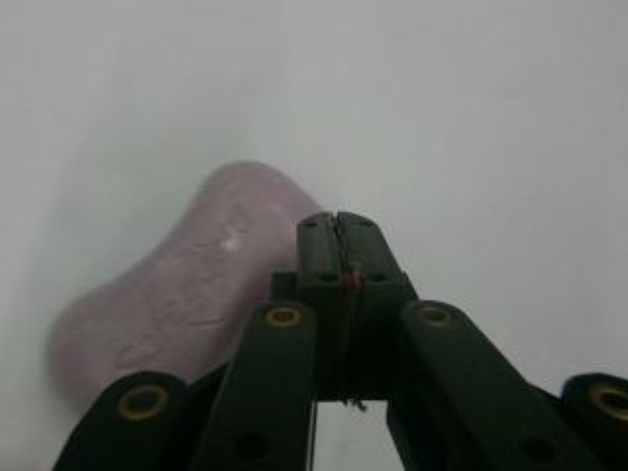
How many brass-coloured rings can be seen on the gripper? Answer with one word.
Four

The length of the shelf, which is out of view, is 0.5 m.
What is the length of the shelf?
The shelf is 0.5 m long.

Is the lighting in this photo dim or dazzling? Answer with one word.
Dim

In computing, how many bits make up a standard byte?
Eight bits

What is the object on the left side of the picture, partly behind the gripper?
It looks like a pinkish-purple bar of soap.

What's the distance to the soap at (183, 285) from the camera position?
0.137 m.

